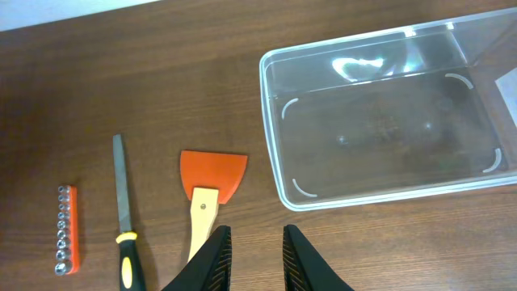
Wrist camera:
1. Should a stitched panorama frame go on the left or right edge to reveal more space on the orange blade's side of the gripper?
left
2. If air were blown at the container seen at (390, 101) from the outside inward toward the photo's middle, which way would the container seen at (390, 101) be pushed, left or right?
left
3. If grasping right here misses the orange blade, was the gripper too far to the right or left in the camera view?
right
